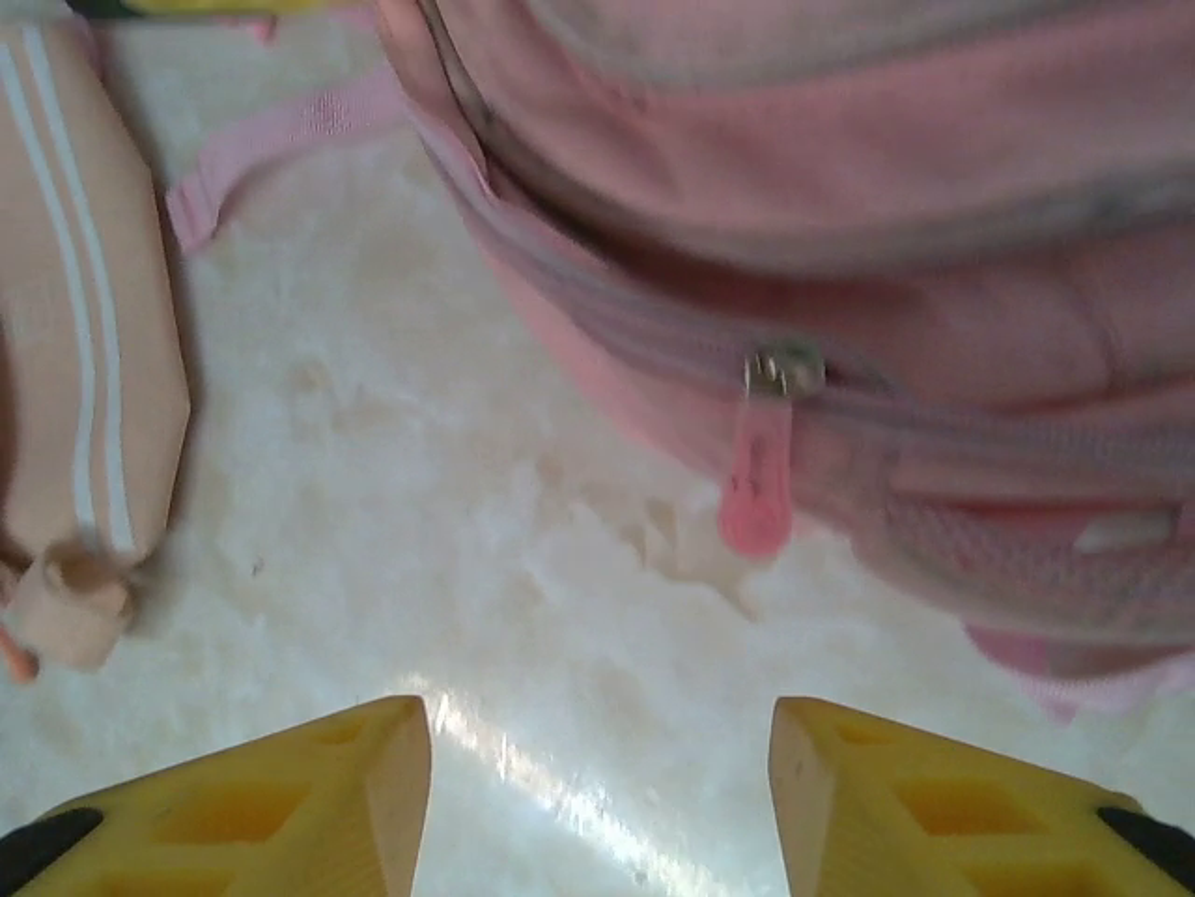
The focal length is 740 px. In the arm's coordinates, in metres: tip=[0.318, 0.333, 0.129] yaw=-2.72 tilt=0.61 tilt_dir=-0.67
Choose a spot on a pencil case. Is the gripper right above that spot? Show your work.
Pencil case: at (75, 372)
Spot straight below the gripper: (730, 613)
Offset right in the image ≈ -0.233 m
Offset up in the image ≈ 0.081 m
Image right, in the arm's axes = (cos(yaw), sin(yaw)) = (cos(-2.72), sin(-2.72)) = (-0.912, -0.409)
Image up, in the arm's axes = (-sin(yaw), cos(yaw)) = (0.409, -0.912)
Move = offset right * image right + offset up * image up = -0.233 * (-0.912, -0.409) + 0.081 * (0.409, -0.912) = (0.246, 0.021) m
Target = tip + move = (0.318, 0.333) + (0.246, 0.021) = (0.564, 0.354) m
Distance to move = sqrt(0.246^2 + 0.021^2) = 0.247 m
Lined up (within 0.02 m)? 0.247 >= 0.02, so no
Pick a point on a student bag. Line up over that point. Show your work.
Student bag: at (841, 170)
Spot straight below the gripper: (730, 613)
Offset right in the image ≈ 0.032 m
Offset up in the image ≈ 0.096 m
Image right, in the arm's axes = (cos(yaw), sin(yaw)) = (cos(-2.72), sin(-2.72)) = (-0.912, -0.409)
Image up, in the arm's axes = (-sin(yaw), cos(yaw)) = (0.409, -0.912)
Move = offset right * image right + offset up * image up = 0.032 * (-0.912, -0.409) + 0.096 * (0.409, -0.912) = (0.010, -0.101) m
Target = tip + move = (0.318, 0.333) + (0.010, -0.101) = (0.328, 0.232) m
Distance to move = sqrt(0.010^2 + (-0.101)^2) = 0.101 m
Lined up already (within 0.02 m)? 0.101 >= 0.02, so no
